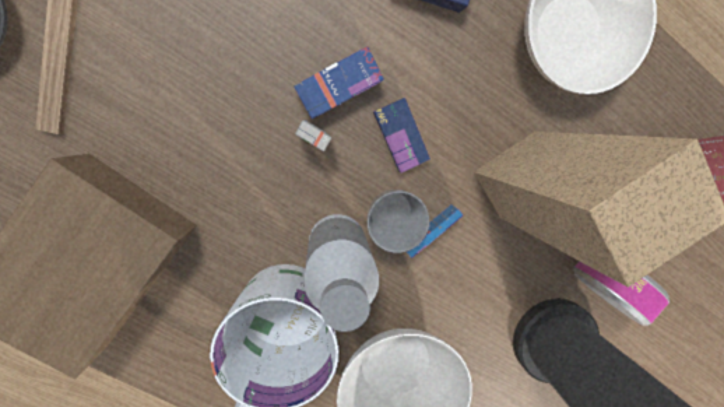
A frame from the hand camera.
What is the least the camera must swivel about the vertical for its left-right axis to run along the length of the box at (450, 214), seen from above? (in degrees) 40
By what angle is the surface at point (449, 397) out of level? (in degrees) 68
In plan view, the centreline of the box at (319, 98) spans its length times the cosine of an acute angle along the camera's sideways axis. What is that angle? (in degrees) 28
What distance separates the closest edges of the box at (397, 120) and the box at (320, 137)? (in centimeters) 4.3
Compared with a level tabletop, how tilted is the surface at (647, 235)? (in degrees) 0
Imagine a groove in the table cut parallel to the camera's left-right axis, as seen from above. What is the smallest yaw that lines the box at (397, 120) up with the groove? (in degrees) 65
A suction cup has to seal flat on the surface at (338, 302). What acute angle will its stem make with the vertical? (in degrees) 0
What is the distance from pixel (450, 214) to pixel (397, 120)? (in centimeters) 9.6
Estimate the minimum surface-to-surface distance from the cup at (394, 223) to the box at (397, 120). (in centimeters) 1.5
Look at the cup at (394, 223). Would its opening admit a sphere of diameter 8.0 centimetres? Nope
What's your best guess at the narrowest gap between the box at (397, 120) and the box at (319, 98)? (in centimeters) 1.9
